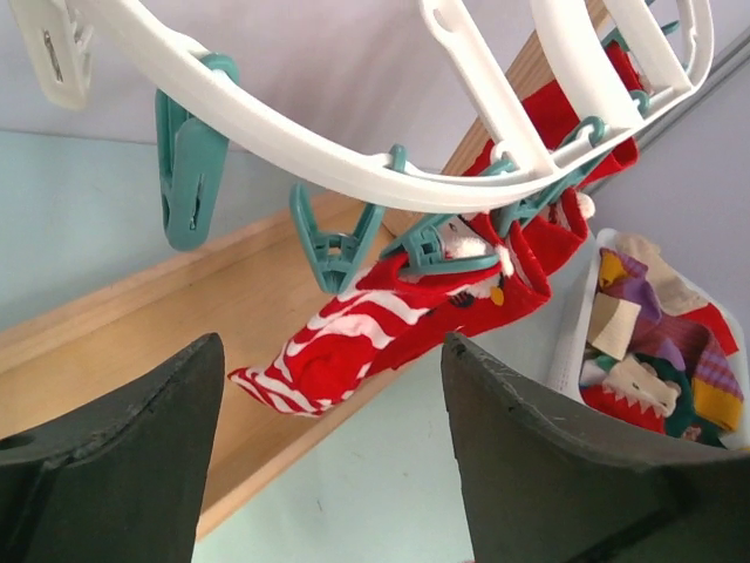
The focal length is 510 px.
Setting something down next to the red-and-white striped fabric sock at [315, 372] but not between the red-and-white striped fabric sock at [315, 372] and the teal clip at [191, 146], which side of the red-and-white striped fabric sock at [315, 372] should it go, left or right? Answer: Right.
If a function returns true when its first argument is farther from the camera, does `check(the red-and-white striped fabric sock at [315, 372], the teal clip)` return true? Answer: Yes.
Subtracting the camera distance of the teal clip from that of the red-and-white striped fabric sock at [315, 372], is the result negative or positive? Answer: Positive.
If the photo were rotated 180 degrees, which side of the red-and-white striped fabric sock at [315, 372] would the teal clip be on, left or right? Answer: Right.
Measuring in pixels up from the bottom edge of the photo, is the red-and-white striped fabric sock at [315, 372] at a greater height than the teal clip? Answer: No.
